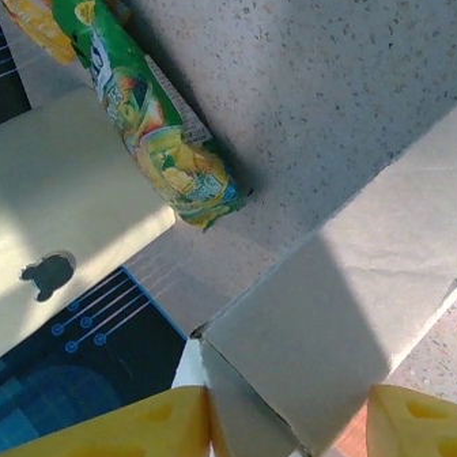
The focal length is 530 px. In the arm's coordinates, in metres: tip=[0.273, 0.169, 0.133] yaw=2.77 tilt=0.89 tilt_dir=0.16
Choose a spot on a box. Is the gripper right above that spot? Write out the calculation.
Box: pixel (416, 252)
Spot straight below the gripper: (290, 412)
Offset right in the image ~ -0.004 m
Offset up in the image ~ 0.007 m
Image right, in the arm's axes = (cos(yaw), sin(yaw)) = (cos(2.77), sin(2.77)) = (-0.932, 0.363)
Image up, in the arm's axes = (-sin(yaw), cos(yaw)) = (-0.363, -0.932)
Move = offset right * image right + offset up * image up = -0.004 * (-0.932, 0.363) + 0.007 * (-0.363, -0.932) = (0.001, -0.008) m
Target = tip + move = (0.273, 0.169) + (0.001, -0.008) = (0.274, 0.161) m
Length of the move = sqrt(0.001**2 + (-0.008)**2) = 0.008 m
Lined up (within 0.02 m)? 0.008 < 0.02, so yes
